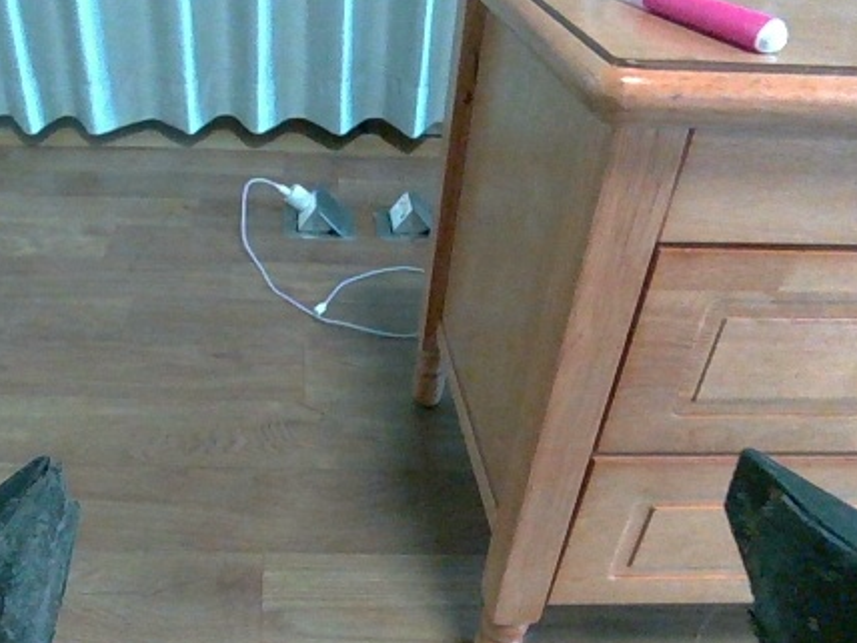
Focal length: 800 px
the pink marker at pixel (x=701, y=11) forward distance from tips along the gripper's pointing direction (cm):
36
the pink marker at pixel (x=701, y=11) L-R distance from jaws (cm; use signs: + is right):
+19
